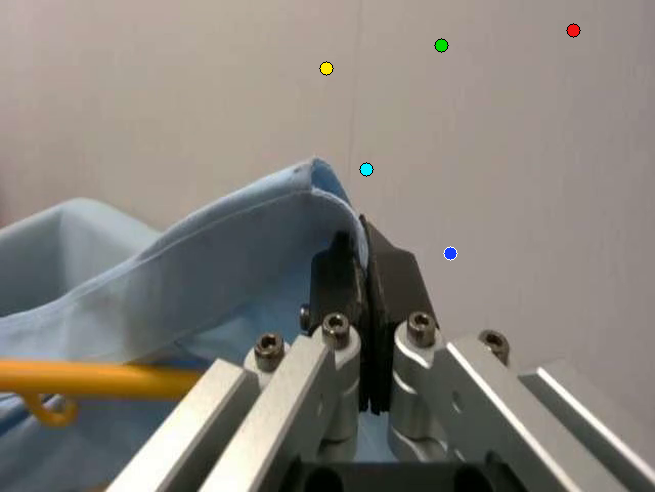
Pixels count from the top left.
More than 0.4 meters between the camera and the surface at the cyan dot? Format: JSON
{"result": true}

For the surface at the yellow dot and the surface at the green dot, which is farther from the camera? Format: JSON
{"result": "surface at the yellow dot"}

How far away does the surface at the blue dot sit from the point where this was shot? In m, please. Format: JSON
{"result_m": 0.51}

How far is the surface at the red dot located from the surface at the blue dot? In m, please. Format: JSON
{"result_m": 0.25}

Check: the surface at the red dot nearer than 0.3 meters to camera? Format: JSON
{"result": false}

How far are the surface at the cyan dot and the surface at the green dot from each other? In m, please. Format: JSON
{"result_m": 0.18}

